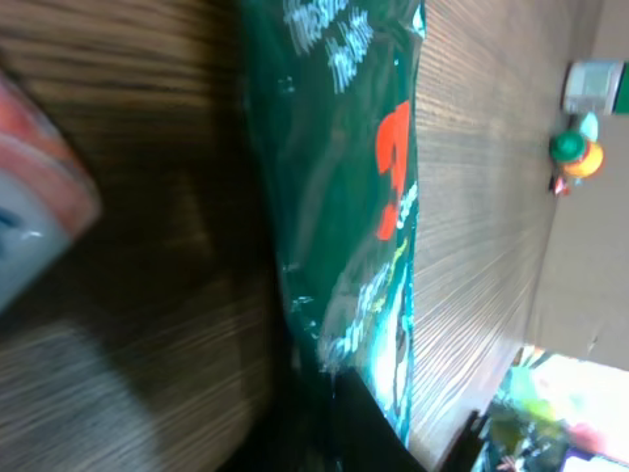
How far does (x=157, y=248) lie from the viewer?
0.10 meters

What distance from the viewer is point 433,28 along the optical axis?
196 millimetres

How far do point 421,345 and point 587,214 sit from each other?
2.063 ft

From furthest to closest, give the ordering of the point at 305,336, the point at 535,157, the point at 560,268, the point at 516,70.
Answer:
the point at 560,268 → the point at 535,157 → the point at 516,70 → the point at 305,336

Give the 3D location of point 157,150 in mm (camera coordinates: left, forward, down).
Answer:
(36, 97, -19)

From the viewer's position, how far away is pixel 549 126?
0.52m

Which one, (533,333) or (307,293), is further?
(533,333)

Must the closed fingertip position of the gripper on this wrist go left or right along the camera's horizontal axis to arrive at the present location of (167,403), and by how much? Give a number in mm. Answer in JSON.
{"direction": "left", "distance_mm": 42}

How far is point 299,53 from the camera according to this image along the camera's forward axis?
0.09 meters

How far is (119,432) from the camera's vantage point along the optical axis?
10.7cm

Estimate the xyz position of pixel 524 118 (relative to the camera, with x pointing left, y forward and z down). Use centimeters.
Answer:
(-19.8, 39.4, -11.1)

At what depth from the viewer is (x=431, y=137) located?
0.733 feet

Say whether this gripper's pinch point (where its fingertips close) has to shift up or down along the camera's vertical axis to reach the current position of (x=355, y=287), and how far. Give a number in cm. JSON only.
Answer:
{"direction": "up", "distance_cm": 2.3}

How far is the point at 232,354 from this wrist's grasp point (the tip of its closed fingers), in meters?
0.05

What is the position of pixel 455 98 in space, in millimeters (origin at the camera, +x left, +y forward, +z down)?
(-80, 239, -78)

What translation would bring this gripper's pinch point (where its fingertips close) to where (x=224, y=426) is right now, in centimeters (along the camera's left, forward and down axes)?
(3.1, 4.4, 2.8)

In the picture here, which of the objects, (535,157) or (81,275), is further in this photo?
(535,157)

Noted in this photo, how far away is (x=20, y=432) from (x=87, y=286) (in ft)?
0.10

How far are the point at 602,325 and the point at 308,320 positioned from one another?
86.7cm

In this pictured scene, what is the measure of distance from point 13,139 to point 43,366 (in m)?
0.06

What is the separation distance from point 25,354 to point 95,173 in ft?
0.12

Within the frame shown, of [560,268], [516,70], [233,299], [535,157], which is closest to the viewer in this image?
[233,299]

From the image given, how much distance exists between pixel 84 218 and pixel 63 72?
3.3 centimetres

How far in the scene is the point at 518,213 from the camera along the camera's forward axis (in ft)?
1.53

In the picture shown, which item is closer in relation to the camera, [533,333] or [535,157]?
[535,157]

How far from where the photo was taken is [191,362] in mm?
121

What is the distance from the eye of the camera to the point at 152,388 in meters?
0.11
